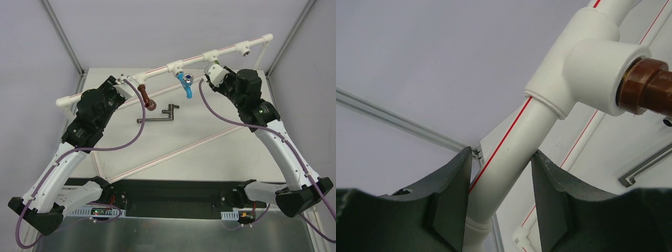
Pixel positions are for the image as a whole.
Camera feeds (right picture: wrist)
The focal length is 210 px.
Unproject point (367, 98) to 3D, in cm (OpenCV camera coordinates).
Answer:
(-38.3, -10.9, 55.5)

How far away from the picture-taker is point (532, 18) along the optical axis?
20.28 inches

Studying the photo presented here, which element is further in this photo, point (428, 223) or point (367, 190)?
point (367, 190)

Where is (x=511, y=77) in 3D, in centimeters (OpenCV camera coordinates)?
(1.7, -18.7, 63.7)

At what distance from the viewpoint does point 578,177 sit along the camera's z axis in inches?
18.82

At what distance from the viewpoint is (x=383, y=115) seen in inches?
23.07

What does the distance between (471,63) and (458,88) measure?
3.57 inches

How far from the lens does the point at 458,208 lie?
10.4 cm

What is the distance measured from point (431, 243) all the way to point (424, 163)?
1.985ft

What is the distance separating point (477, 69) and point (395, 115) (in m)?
0.283

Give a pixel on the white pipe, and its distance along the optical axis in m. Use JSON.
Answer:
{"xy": [514, 141], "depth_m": 0.131}

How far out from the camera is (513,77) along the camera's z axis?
0.638 m

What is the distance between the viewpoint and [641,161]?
15.79 inches

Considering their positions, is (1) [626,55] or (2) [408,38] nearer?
(1) [626,55]

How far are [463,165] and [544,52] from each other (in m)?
0.573

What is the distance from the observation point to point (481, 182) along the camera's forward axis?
0.133 metres

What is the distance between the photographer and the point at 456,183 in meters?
0.097
